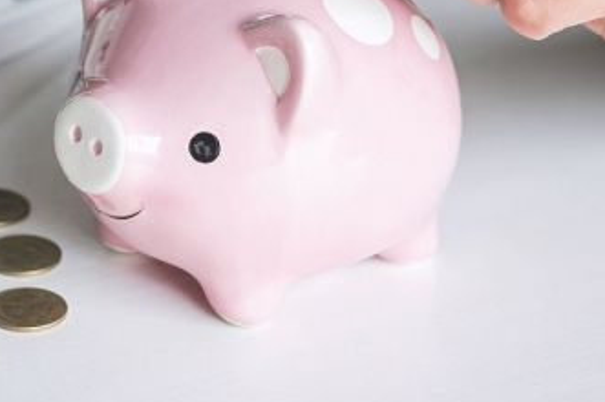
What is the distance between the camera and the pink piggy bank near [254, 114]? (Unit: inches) around 28.6 in
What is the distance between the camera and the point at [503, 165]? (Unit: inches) around 32.0 in
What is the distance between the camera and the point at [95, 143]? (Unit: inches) around 28.8 in
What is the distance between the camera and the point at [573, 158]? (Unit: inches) around 32.1 in
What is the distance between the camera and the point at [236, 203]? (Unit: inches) around 28.7 in
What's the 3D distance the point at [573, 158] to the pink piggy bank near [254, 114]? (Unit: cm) around 13.2 cm
